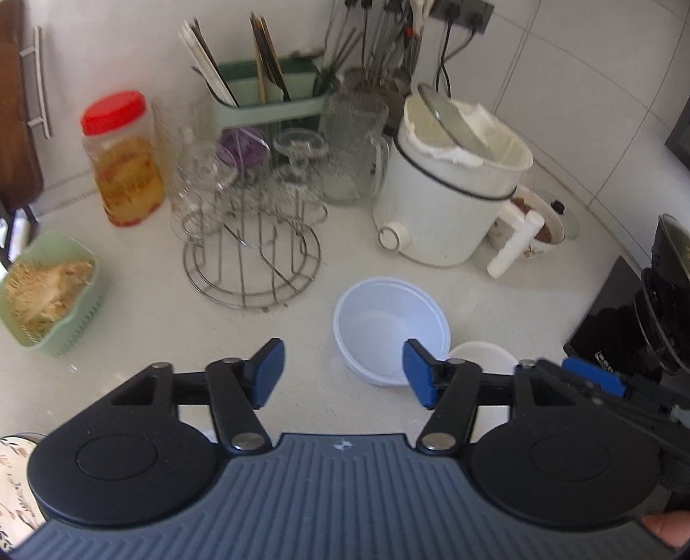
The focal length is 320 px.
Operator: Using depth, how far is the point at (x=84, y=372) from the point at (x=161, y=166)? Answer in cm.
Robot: 29 cm.
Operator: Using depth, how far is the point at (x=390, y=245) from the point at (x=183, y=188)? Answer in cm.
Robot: 25 cm.
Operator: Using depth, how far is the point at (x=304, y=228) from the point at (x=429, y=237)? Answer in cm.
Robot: 16 cm.
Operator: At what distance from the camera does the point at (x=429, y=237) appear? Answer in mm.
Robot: 388 mm.
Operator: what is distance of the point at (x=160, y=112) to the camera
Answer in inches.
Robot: 13 in.
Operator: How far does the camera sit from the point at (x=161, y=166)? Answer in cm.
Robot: 38 cm.
